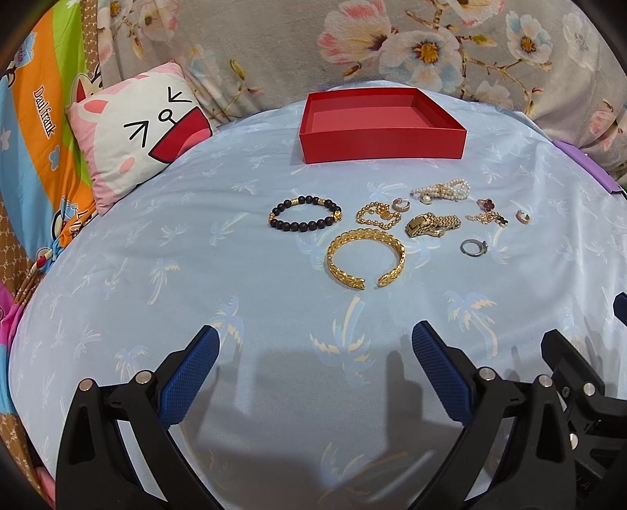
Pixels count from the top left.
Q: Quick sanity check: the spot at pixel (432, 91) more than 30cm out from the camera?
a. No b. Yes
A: b. Yes
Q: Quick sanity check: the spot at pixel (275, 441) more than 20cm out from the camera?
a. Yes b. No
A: b. No
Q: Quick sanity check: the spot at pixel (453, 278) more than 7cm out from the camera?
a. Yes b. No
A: a. Yes
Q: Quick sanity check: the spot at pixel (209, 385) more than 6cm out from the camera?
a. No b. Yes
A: b. Yes
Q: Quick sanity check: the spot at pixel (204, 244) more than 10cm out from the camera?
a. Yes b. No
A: a. Yes
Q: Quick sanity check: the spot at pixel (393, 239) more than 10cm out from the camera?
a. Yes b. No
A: a. Yes
